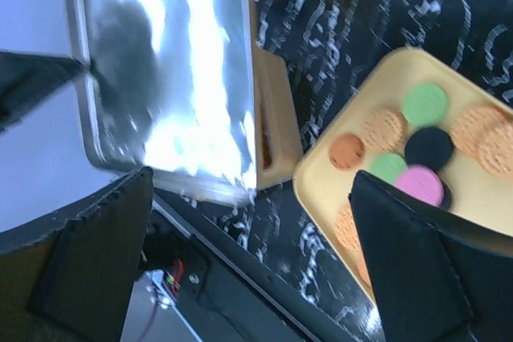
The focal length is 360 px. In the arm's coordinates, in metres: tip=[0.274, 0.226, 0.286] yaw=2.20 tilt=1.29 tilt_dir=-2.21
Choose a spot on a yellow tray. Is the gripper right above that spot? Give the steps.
Yellow tray: at (487, 201)
Where the gripper would land: (459, 207)
Gap right in the picture ≈ 0.024 m
Gap up in the picture ≈ 0.004 m
Picture right, in the arm's axes = (cos(yaw), sin(yaw)) = (cos(2.20), sin(2.20)) = (-0.589, 0.808)
Picture up, in the arm's axes = (-sin(yaw), cos(yaw)) = (-0.808, -0.589)
Move = gap right × picture right + gap up × picture up = 0.024 × (-0.589, 0.808) + 0.004 × (-0.808, -0.589) = (-0.017, 0.017) m
New position = tip + move = (0.274, 0.226) + (-0.017, 0.017) = (0.257, 0.243) m
Length of the move = √((-0.017)² + 0.017²) = 0.024 m
Lined up (within 0.02 m)? 0.024 ≥ 0.02, so no
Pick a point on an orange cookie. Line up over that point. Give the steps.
Orange cookie: at (510, 150)
Where the gripper would land: (459, 207)
Gap right in the picture ≈ 0.051 m
Gap up in the picture ≈ 0.042 m
Picture right, in the arm's axes = (cos(yaw), sin(yaw)) = (cos(2.20), sin(2.20)) = (-0.589, 0.808)
Picture up, in the arm's axes = (-sin(yaw), cos(yaw)) = (-0.808, -0.589)
Move = gap right × picture right + gap up × picture up = 0.051 × (-0.589, 0.808) + 0.042 × (-0.808, -0.589) = (-0.064, 0.016) m
New position = tip + move = (0.274, 0.226) + (-0.064, 0.016) = (0.210, 0.242) m
Length of the move = √((-0.064)² + 0.016²) = 0.066 m
Lined up before the move (within 0.02 m)? 0.066 ≥ 0.02, so no
